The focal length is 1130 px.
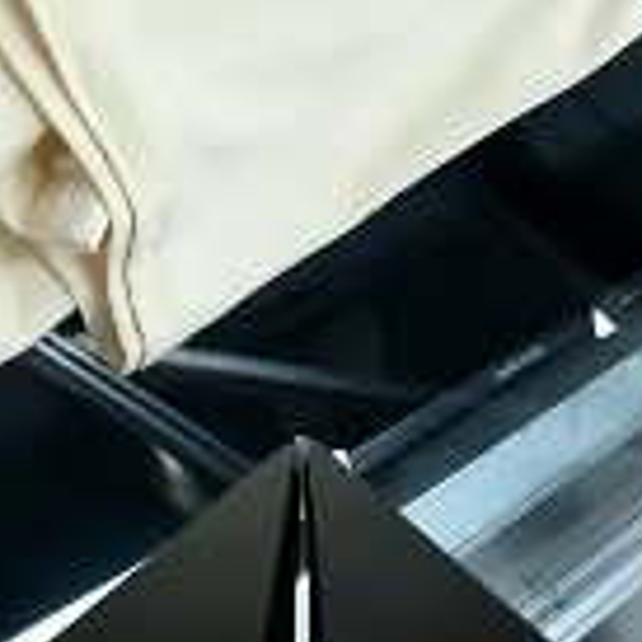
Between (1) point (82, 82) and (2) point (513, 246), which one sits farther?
(2) point (513, 246)

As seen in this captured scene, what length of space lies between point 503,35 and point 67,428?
0.21m

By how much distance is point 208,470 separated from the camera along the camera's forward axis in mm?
391

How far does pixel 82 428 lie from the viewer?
35.3cm

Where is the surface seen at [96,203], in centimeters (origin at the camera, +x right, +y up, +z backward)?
(-6.2, 3.3, -31.1)

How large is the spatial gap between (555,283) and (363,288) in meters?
0.11

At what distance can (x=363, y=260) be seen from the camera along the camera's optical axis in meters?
0.41

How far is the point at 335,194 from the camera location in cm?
37.7

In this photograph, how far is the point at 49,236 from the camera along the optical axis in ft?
1.01

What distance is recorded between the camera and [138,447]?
36.9 cm

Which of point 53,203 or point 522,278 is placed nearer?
point 53,203

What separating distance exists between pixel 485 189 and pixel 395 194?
6.1 centimetres

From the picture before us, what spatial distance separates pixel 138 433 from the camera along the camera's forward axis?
36.8 cm

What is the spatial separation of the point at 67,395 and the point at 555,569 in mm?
280

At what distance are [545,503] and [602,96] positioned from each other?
0.18 meters

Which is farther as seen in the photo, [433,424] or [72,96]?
[433,424]

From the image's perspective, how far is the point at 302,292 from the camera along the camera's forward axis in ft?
1.31

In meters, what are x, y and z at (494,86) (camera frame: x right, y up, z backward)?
(0.063, 0.085, -0.411)

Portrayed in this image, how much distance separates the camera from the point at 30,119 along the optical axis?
0.970 feet

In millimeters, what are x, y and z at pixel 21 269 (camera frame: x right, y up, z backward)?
(-84, 14, -313)

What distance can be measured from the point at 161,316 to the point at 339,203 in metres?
0.08
